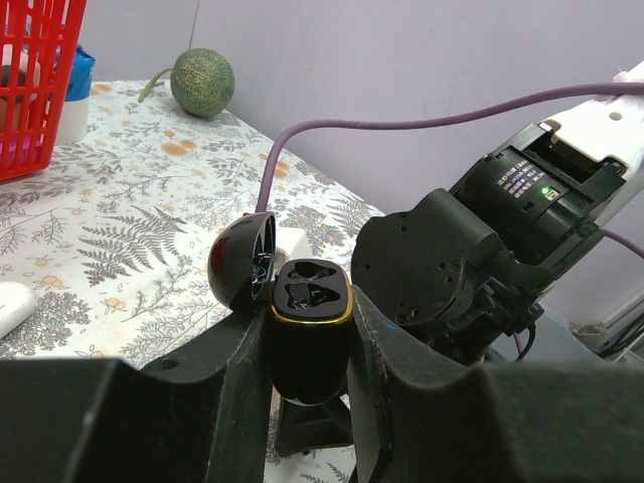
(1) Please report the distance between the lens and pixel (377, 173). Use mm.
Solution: 806
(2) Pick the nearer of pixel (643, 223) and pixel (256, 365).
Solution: pixel (256, 365)
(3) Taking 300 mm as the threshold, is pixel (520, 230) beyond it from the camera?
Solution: no
